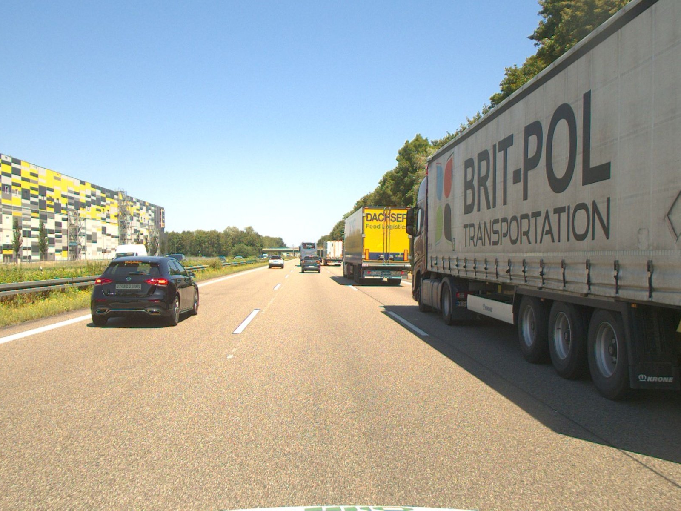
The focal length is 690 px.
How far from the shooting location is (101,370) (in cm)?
902

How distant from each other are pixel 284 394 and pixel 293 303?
14.5 m

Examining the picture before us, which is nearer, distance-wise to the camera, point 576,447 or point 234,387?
point 576,447

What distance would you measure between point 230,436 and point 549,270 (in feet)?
17.1

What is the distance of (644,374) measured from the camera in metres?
6.91

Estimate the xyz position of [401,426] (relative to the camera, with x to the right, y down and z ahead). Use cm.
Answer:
(54, 146, 619)

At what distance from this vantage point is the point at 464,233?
557 inches

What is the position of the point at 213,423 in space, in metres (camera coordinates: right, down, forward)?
(-1.15, 1.45, 6.19)

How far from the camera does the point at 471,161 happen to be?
44.8ft

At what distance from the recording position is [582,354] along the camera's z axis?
342 inches

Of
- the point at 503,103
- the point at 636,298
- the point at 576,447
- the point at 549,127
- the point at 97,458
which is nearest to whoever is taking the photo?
the point at 97,458

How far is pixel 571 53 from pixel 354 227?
3331 cm

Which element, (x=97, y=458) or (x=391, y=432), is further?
(x=391, y=432)

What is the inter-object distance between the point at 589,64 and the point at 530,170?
2.22 metres

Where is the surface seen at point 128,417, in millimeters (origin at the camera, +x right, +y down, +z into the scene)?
(-1985, 1448, 6400)

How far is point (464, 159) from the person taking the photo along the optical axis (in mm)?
14315

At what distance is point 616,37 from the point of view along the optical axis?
7.41 meters

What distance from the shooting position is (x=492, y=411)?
22.9 feet

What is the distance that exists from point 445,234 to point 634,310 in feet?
29.4

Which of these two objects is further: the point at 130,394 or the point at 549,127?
the point at 549,127

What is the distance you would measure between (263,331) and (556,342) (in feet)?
21.0

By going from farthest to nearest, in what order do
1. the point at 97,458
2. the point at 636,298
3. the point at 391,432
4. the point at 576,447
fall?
1. the point at 636,298
2. the point at 391,432
3. the point at 576,447
4. the point at 97,458

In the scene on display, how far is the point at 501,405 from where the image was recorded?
286 inches
